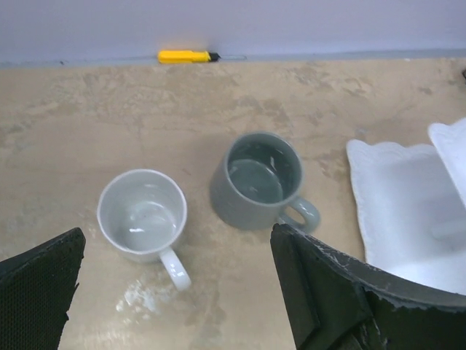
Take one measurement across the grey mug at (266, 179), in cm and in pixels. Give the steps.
Real size ≈ 11.4 cm
Edges: (263, 228), (269, 132)
Size in pixels = √((269 - 263)² + (228 - 132)²) = 96 px
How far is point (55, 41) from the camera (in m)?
0.470
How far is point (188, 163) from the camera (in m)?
0.430
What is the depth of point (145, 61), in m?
0.498
